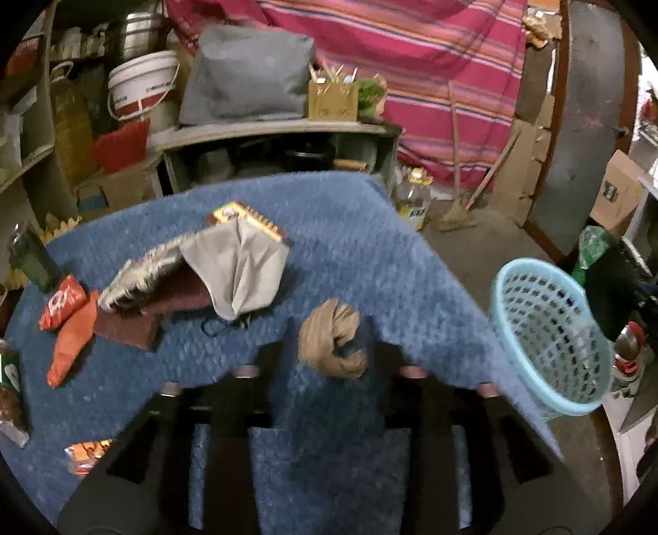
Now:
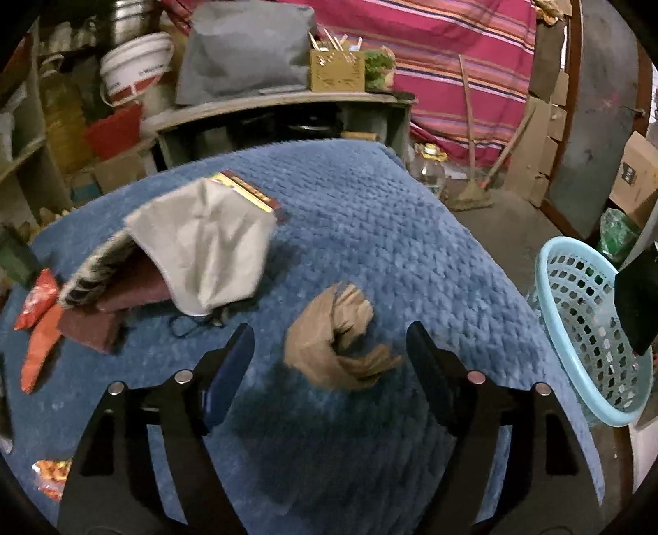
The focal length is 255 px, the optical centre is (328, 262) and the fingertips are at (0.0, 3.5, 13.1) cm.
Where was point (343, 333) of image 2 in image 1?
[339, 338]
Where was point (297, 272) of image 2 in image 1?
[302, 288]
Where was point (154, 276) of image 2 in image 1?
[193, 288]
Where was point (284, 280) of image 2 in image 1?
[292, 293]
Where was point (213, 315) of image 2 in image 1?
[240, 319]
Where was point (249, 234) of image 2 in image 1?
[270, 260]
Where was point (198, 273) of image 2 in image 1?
[233, 288]
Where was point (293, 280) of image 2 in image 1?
[299, 294]
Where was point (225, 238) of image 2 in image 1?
[253, 262]
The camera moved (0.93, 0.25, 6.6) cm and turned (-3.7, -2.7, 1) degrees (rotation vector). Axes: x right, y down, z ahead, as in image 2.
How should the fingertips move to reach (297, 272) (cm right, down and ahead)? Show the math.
Same point in image 1: (302, 288)
Lens distortion: small
Corrected for the turn = (302, 288) rotated by (3.7, 2.7, -1) degrees = (314, 272)
Shift in x = 314 - 297 = 17 px
Pixels from centre = 314 - 328 = -14 px
Depth = (focal length * move right - pixels from centre * move ahead) / shift = (255 * 0.93 - (-14) * 6.6) / 17 = (237.15 - (-92.4)) / 17 = 329.55 / 17 = 19.4 cm
Right of the camera = (x - centre x) * depth / focal length = (297 - 328) * 19.4 / 255 = -2.4 cm
Down from the camera = (y - centre y) * depth / focal length = (272 - 262) * 19.4 / 255 = 0.8 cm
From the fingertips = (right, down, depth) - fingertips = (-2.4, 0.8, 19.4) - (0.0, 3.5, 13.1) = (-2.4, -2.7, 6.3) cm
Between the fingers? no
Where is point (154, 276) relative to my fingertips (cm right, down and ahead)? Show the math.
Same point in image 1: (193, 288)
Lens distortion: too large to triangulate
Estimated depth ~ 13.8 cm
Right of the camera ~ -11.4 cm
Down from the camera ~ 0.9 cm
From the fingertips = (right, down, depth) - fingertips = (-11.4, 0.9, 13.8) - (0.0, 3.5, 13.1) = (-11.4, -2.6, 0.7) cm
Between the fingers? no
